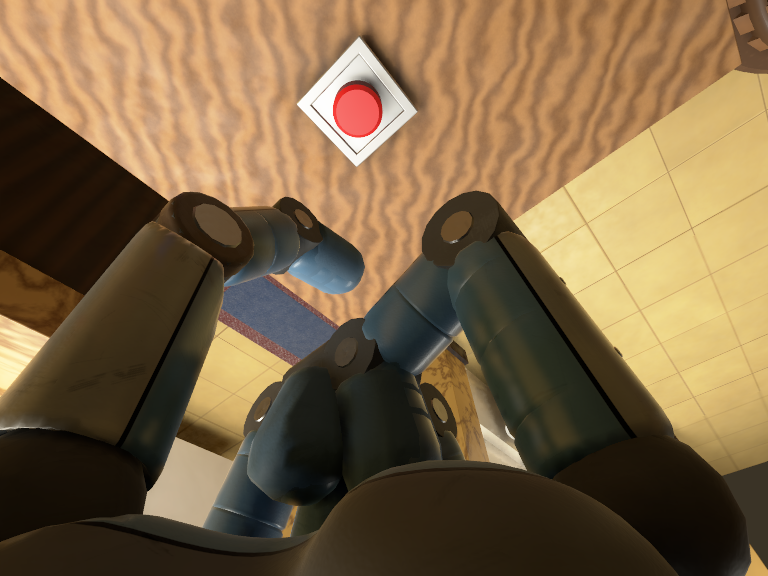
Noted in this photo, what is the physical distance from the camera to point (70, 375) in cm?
5.3

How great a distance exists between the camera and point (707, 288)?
66.24 inches

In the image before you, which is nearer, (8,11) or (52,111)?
(8,11)

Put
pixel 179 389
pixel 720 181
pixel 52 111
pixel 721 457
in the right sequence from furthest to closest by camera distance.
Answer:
pixel 721 457 → pixel 720 181 → pixel 52 111 → pixel 179 389

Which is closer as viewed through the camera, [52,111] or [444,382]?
[52,111]

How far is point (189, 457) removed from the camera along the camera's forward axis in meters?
1.907

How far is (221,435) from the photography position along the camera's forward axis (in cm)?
223.8

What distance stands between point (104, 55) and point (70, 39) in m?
0.030

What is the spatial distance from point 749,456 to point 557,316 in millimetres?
3753

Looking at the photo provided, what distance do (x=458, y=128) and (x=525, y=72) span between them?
0.287 feet

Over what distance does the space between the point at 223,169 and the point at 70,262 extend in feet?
1.036

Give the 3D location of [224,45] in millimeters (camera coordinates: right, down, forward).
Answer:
(-162, -246, 391)

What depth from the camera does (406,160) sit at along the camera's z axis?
0.472 meters

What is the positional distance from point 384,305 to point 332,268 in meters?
0.048

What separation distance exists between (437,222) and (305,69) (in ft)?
1.276

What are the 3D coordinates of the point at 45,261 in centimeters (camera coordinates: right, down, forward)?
(-48.5, -3.8, 55.3)

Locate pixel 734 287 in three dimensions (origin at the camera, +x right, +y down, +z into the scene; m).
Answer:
(1.531, -0.002, 1.685)

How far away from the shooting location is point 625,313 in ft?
5.764

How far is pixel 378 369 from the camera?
9.2 cm

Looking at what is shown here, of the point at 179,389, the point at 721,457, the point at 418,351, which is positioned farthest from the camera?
the point at 721,457

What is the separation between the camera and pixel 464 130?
1.484 ft

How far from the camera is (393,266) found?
569 millimetres

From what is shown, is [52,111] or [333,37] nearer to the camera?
[333,37]
